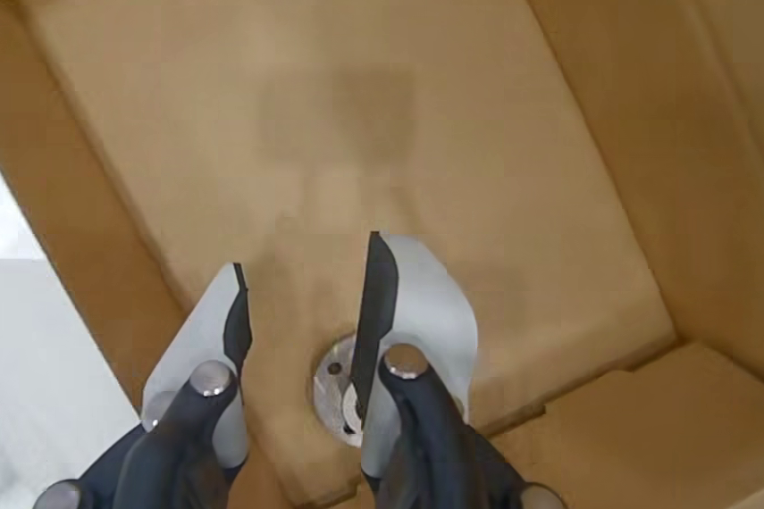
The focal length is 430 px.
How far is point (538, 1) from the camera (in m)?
0.177
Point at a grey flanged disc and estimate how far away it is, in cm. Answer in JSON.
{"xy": [334, 396], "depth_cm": 20.6}
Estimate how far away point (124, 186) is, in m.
0.205
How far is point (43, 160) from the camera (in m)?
0.163
